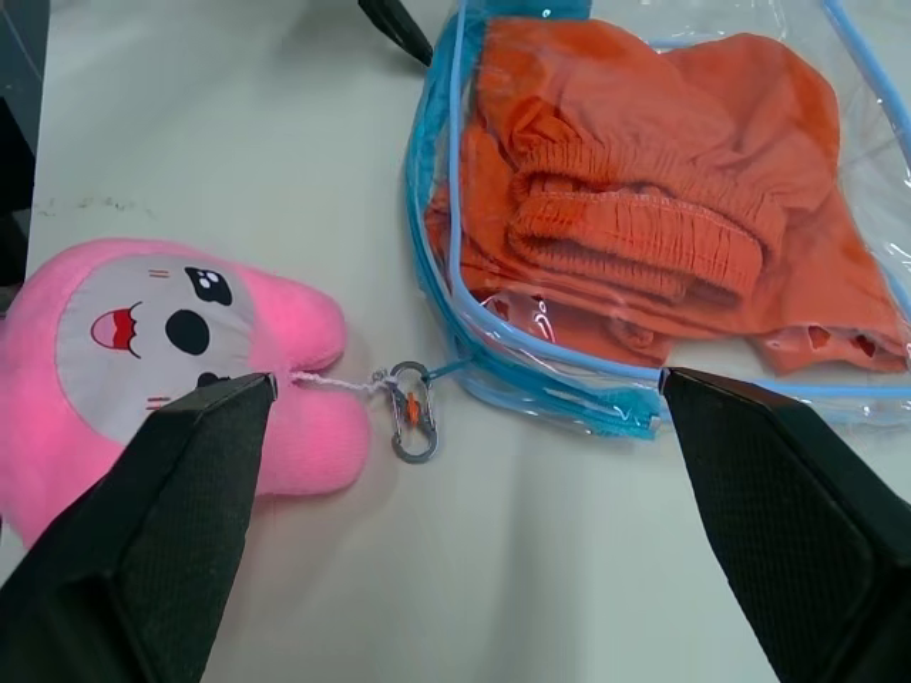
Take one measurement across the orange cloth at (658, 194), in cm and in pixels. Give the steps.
Physical size: about 14.7 cm
Edge pixels: (462, 184), (846, 205)
Apparent size = sqrt((846 - 462)^2 + (205 - 184)^2) = 385 px
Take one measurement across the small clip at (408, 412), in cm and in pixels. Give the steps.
Physical size: about 1.2 cm
Edge pixels: (393, 413), (432, 411)
Apparent size = sqrt((432 - 393)^2 + (413 - 411)^2) = 39 px
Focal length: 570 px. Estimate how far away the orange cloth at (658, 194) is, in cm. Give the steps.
Depth = focal length * physical size / apparent size = 570 * 14.7 / 385 = 21.8 cm
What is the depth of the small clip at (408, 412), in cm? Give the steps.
Depth = focal length * physical size / apparent size = 570 * 1.2 / 39 = 17.5 cm
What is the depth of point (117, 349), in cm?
13.1
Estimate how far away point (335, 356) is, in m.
0.19
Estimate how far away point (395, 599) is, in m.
0.15
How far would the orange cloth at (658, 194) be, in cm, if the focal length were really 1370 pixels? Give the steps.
Depth = focal length * physical size / apparent size = 1370 * 14.7 / 385 = 52.3 cm
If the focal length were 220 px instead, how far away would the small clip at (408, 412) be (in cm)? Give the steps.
Depth = focal length * physical size / apparent size = 220 * 1.2 / 39 = 6.8 cm
